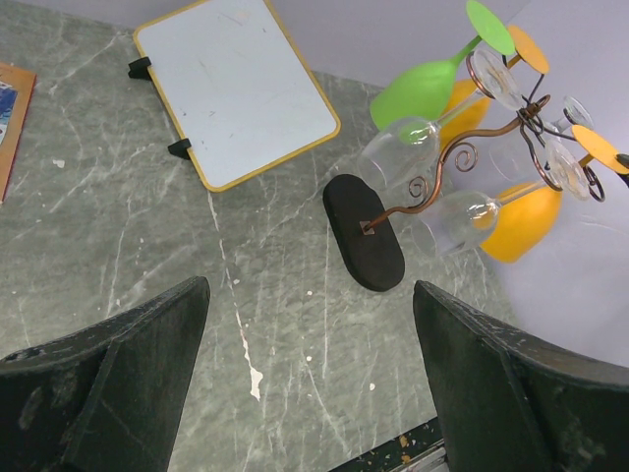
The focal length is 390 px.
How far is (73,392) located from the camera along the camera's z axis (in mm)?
71

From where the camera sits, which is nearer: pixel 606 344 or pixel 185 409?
pixel 185 409

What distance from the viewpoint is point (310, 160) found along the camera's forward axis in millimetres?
691

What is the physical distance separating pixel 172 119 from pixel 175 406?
1.654 feet

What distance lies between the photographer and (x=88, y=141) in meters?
0.494

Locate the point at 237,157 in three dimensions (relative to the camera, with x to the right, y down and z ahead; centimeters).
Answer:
(-10.5, -11.2, 53.3)

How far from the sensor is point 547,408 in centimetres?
6.7

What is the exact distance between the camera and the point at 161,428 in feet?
0.367

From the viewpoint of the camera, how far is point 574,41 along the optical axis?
727 mm

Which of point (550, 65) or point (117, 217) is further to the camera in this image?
point (550, 65)

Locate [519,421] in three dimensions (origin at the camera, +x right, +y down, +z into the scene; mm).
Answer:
(41, 37, 76)

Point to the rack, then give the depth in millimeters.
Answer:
(462, 162), 504 millimeters

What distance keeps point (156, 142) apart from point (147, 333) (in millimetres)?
507

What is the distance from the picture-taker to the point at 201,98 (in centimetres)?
55.3

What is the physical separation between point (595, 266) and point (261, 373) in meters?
0.650

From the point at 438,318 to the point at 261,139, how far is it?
466mm

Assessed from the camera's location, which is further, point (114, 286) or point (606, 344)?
point (606, 344)

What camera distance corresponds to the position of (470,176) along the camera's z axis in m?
0.885
